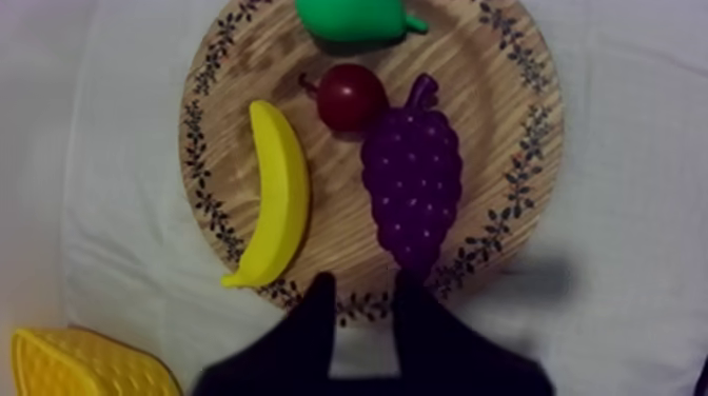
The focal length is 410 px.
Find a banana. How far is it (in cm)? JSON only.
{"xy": [271, 249], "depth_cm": 29.8}
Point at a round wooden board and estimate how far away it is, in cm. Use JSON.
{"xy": [483, 54], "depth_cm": 27.6}
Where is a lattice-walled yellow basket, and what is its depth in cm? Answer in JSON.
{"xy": [70, 362], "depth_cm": 29.3}
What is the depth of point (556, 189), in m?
0.270
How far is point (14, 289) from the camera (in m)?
0.387
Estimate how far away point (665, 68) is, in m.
0.236
